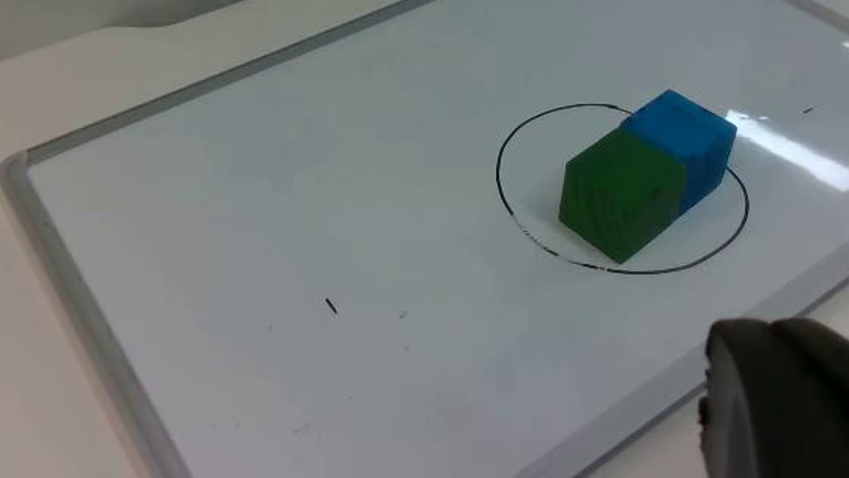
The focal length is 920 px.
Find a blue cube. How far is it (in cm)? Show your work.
Location: (686, 137)
Endpoints: (657, 97), (718, 183)
Apparent size = sqrt((718 - 657)^2 + (183 - 97)^2) = 105 px
Real size: about 6.3 cm
Distance = focal length * real size / apparent size = 920 * 6.3 / 105 = 55.2 cm
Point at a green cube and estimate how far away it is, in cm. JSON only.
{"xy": [617, 195], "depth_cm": 50.1}
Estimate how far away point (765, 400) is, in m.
0.10
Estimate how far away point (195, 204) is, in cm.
57.6
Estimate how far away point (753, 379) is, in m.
0.10
